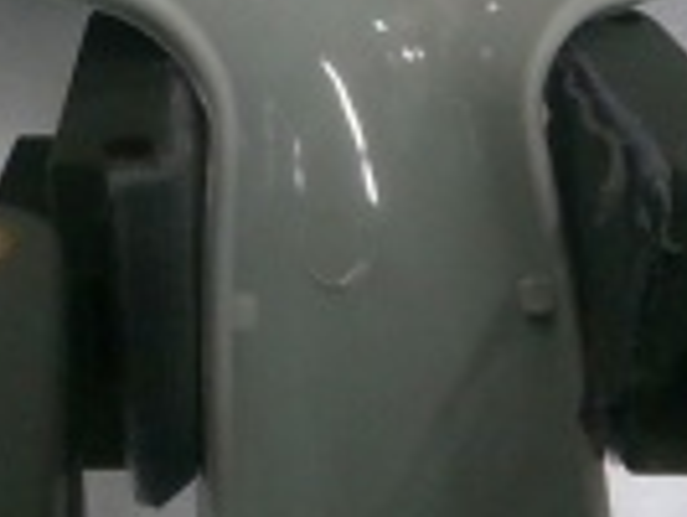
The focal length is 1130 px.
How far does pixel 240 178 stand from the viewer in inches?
3.50

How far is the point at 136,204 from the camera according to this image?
7.6 centimetres

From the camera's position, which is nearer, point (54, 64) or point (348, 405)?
point (348, 405)

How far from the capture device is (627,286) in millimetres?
82

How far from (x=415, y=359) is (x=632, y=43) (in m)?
0.032

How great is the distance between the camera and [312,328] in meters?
0.086

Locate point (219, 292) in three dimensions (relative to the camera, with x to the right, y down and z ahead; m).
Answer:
(-0.010, 0.002, 0.086)

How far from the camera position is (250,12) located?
9.5 centimetres

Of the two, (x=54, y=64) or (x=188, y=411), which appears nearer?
(x=188, y=411)

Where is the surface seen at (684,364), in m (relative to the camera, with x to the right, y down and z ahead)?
(0.025, 0.008, 0.083)

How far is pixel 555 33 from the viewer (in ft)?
0.301

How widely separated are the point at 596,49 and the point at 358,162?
0.071 feet

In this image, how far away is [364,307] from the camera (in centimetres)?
8.6

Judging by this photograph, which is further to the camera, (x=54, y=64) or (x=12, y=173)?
(x=54, y=64)

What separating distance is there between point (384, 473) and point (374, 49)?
3.5 cm

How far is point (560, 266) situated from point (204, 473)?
0.104ft

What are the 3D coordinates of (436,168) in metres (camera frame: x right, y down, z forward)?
(0.007, -0.007, 0.090)

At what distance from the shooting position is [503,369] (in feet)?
0.280

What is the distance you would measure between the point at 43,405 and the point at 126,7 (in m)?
0.037

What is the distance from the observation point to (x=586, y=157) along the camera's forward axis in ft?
0.285
